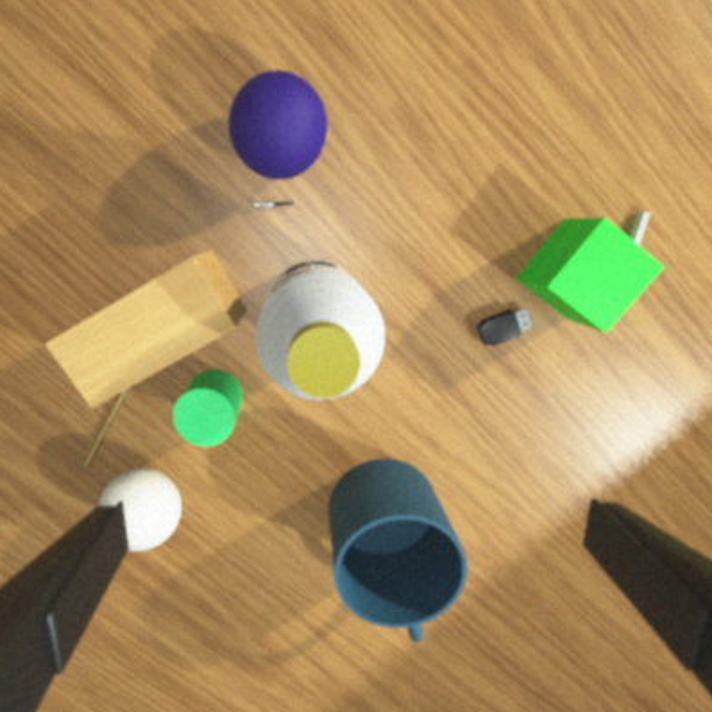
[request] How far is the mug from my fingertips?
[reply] 315 mm
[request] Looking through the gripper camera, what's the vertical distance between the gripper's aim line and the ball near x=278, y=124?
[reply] 110 mm up
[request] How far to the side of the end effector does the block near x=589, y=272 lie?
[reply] 155 mm to the right
